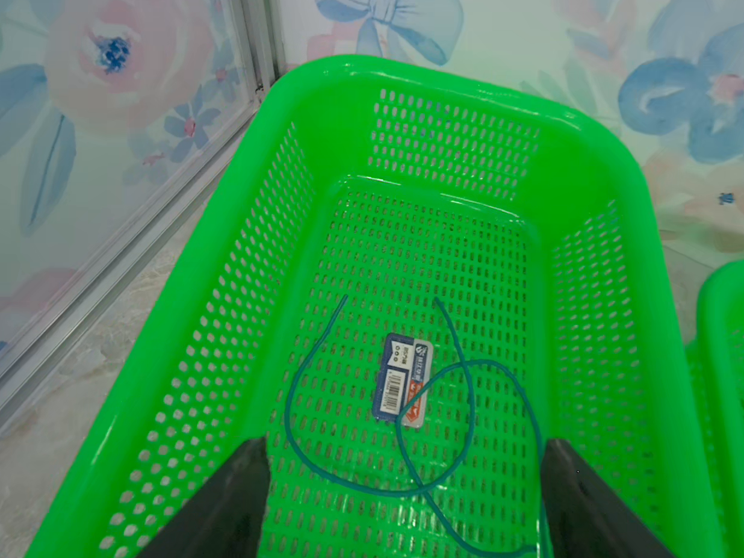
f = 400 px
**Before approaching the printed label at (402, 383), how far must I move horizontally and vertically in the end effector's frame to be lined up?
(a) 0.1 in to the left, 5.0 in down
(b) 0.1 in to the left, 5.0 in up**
(a) 0.1 in to the left, 5.0 in down

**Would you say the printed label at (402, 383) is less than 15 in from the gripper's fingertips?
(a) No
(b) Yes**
(b) Yes

